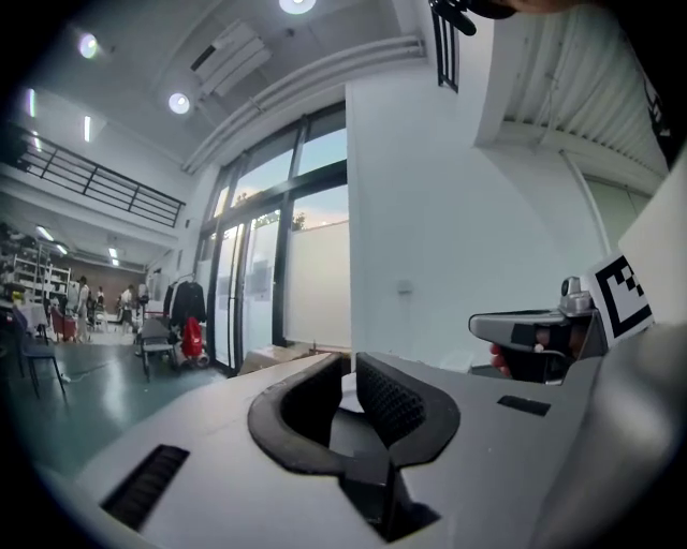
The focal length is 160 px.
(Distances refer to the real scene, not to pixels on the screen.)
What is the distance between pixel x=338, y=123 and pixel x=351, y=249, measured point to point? Approximately 2.52 metres
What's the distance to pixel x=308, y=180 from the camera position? Approximately 1.88 metres
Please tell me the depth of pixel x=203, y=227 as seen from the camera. Approximately 2.89 metres
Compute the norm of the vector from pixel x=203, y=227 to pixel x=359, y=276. Approximately 3.88 metres
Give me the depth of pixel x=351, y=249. Approximately 1.22 metres
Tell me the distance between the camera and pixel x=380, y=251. Approximately 1.17 metres
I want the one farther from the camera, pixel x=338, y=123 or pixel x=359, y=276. Pixel x=338, y=123
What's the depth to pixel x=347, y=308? Approximately 1.53 metres
